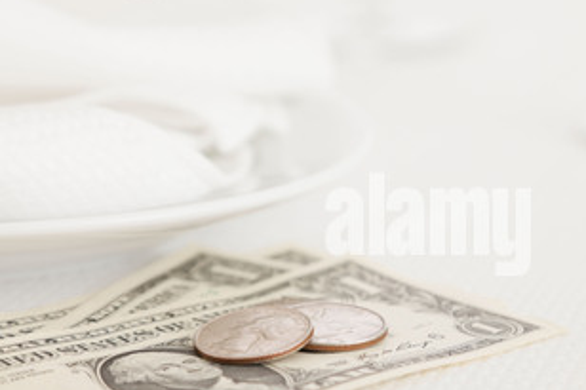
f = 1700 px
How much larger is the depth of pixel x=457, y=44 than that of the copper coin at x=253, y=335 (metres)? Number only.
0.364
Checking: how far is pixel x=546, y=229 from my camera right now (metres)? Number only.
0.451
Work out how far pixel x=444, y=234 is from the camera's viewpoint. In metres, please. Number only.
0.444
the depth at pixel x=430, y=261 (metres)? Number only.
0.422
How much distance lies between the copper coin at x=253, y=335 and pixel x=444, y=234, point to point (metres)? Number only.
0.100
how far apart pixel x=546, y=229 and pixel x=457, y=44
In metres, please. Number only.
0.280
